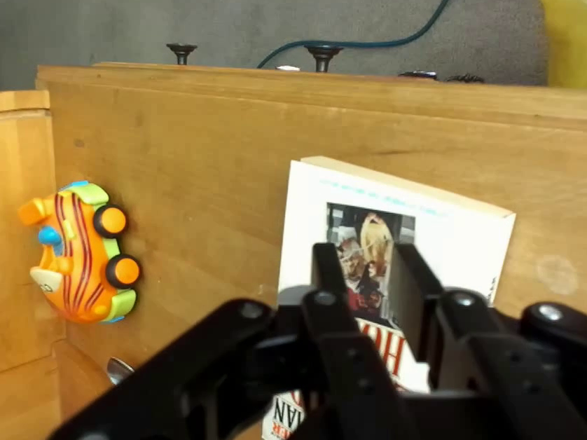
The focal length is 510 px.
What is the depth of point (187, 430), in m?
0.093
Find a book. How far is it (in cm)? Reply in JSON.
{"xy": [361, 209], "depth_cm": 24.0}
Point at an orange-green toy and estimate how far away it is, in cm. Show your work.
Position in the image: (84, 275)
Edge pixels: (62, 189), (99, 322)
Apparent span = √((99 - 62)² + (322 - 189)²) = 138 px
Real span ≈ 11.5 cm
Depth = focal length × real span / apparent span = 510 × 11.5 / 138 = 42.5 cm
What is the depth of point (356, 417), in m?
0.079
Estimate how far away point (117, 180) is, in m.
0.440
